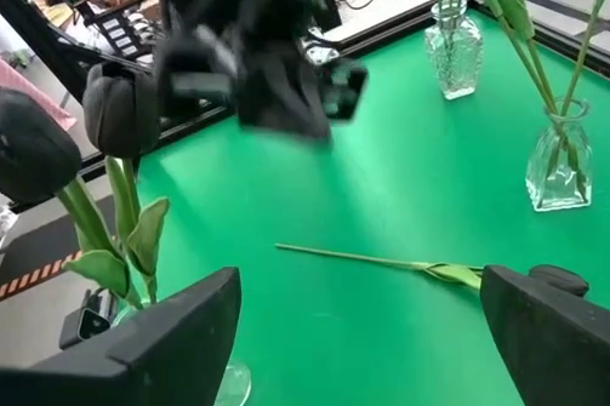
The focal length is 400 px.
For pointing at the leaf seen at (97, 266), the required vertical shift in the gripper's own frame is down.
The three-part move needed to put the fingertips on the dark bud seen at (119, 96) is 13.4 cm left, 4.1 cm up and 14.3 cm forward.
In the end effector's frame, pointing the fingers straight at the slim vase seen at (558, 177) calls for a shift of 22.6 cm right and 4.9 cm down.
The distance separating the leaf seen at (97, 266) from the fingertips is 14.1 cm.
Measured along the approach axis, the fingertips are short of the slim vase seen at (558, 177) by 30.2 cm.
